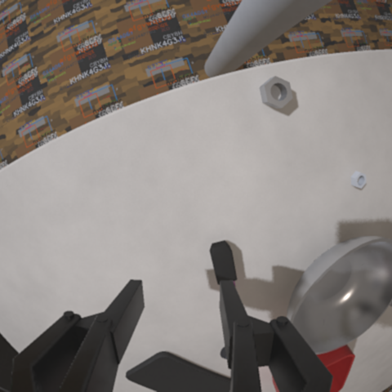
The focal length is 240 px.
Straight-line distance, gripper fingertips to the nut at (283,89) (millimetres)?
147 millimetres
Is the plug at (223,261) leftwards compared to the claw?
no
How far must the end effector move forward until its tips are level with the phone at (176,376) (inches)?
3.4 inches
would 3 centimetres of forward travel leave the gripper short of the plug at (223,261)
yes
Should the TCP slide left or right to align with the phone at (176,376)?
left
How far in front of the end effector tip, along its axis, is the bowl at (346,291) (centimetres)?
8.6 centimetres
